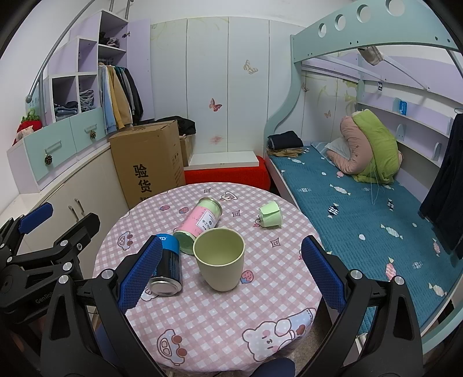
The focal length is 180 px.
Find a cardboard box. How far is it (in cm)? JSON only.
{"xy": [185, 140], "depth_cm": 149.8}
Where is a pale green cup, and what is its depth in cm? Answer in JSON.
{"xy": [219, 249], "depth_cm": 30.8}
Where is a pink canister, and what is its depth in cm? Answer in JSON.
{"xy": [205, 215], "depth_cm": 39.4}
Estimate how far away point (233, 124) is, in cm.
173.6
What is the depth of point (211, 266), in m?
0.234
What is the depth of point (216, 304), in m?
0.269
